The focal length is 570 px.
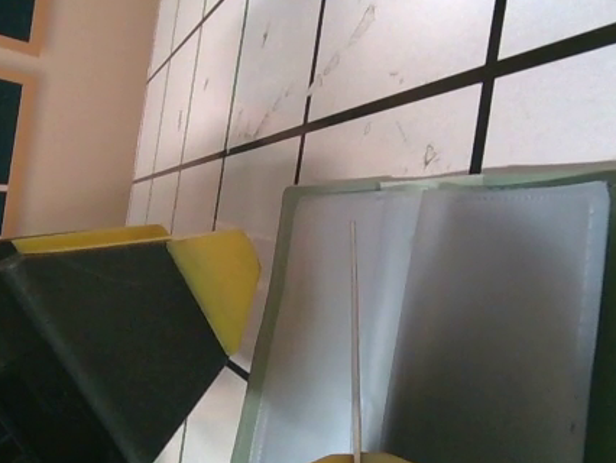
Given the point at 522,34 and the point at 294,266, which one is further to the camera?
the point at 294,266

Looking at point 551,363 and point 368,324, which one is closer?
point 551,363

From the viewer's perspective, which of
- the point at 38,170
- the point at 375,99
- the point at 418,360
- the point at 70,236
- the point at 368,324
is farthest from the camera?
the point at 38,170

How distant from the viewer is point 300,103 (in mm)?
227

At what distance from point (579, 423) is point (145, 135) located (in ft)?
1.752

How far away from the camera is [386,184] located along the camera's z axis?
158 millimetres

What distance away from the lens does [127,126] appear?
629 millimetres

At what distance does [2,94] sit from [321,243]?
55.4cm

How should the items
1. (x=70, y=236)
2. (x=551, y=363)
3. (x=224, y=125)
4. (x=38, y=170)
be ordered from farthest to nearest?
(x=38, y=170)
(x=224, y=125)
(x=70, y=236)
(x=551, y=363)

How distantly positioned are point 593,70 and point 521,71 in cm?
1.9

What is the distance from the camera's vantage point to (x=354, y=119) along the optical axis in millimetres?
185

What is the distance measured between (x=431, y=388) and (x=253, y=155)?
0.571 ft

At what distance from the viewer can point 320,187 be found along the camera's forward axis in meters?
0.187

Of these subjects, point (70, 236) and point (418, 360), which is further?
point (70, 236)

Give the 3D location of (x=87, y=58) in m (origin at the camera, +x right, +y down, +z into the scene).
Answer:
(-0.230, -0.180, 0.627)

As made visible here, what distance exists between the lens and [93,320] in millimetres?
134

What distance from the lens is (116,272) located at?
13.8cm

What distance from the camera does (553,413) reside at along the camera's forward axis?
0.088 metres

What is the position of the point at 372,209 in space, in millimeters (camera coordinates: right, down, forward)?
(17, -6, 153)

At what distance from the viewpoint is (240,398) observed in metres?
0.237

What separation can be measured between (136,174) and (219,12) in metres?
0.254

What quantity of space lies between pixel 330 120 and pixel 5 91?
20.62 inches

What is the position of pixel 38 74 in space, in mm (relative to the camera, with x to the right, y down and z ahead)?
(-276, -160, 617)
